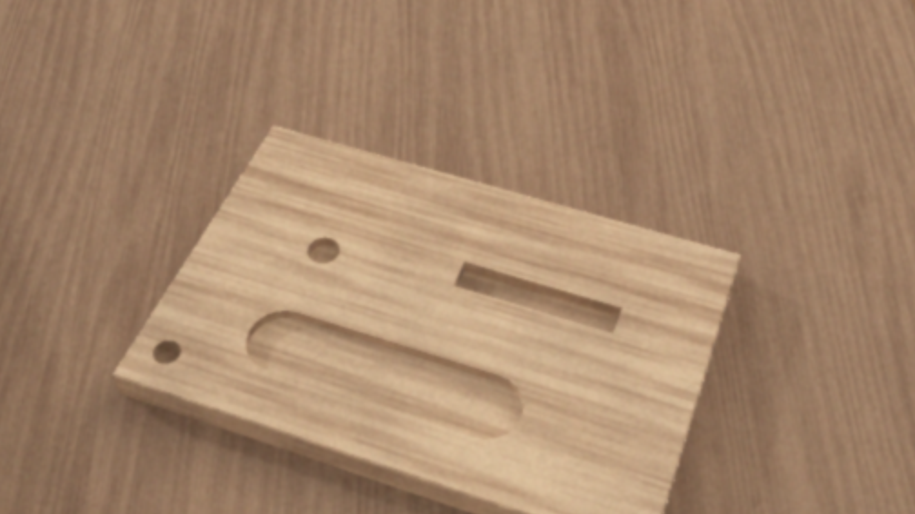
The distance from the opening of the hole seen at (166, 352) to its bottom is 0.5 centimeters.
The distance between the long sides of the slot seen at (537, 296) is 0.9 centimeters.
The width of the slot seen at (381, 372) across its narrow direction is 2.0 centimeters.
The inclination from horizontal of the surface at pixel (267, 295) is 0 degrees.
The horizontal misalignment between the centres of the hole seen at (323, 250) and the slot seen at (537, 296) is 6.4 centimeters.
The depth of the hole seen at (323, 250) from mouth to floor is 0.4 centimeters.
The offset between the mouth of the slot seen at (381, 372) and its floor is 0.3 centimeters.
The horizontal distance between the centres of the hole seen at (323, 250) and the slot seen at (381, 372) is 4.6 centimeters.
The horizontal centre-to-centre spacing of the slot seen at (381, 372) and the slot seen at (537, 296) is 4.9 centimeters.
